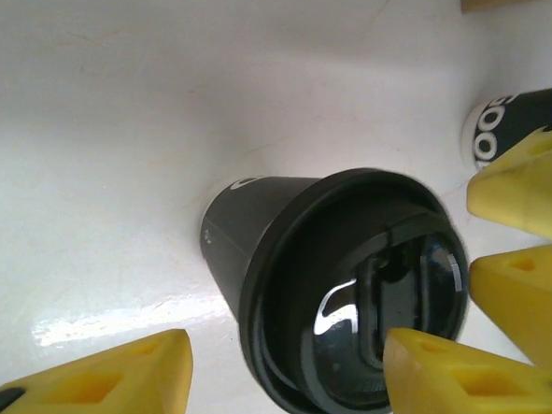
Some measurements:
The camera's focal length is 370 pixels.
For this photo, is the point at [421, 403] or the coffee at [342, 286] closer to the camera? point at [421, 403]
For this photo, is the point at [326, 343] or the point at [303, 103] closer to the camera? point at [326, 343]
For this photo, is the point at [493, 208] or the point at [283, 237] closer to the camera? point at [283, 237]
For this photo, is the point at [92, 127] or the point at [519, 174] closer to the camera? point at [519, 174]
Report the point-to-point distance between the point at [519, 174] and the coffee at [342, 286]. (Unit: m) 0.079
